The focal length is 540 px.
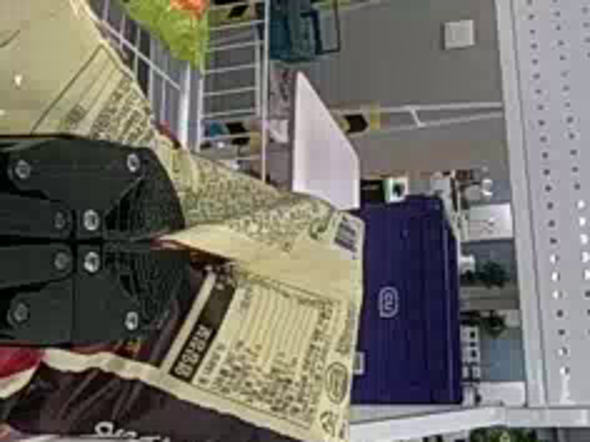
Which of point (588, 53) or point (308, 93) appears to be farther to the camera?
point (308, 93)

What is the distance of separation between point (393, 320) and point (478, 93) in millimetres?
1319

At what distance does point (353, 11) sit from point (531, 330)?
2337 mm

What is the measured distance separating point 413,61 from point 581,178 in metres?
2.042

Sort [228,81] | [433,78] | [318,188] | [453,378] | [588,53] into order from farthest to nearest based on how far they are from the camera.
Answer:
[228,81], [433,78], [318,188], [453,378], [588,53]

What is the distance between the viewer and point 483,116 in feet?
6.660

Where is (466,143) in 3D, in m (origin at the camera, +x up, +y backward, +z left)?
(0.356, -2.421, -0.787)

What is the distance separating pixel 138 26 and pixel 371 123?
1.884 metres

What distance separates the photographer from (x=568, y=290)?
42.1 cm

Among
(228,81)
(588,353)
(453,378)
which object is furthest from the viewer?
(228,81)

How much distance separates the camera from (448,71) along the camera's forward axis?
228.1 cm

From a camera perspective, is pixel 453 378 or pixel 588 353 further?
pixel 453 378

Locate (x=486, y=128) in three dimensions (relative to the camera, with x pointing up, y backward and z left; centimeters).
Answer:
(40.5, -229.6, -83.6)

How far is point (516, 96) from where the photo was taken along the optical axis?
48.2 cm

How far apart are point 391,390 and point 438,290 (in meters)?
0.261

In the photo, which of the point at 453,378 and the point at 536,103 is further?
the point at 453,378

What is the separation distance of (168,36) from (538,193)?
0.384 m

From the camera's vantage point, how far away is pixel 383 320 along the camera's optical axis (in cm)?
130.0

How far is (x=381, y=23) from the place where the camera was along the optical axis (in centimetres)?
244.6

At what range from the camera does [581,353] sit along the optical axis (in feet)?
1.335

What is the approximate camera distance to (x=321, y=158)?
4.999ft

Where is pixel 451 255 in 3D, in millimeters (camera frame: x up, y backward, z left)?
(-96, -1444, -429)

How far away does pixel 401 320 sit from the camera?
50.40 inches
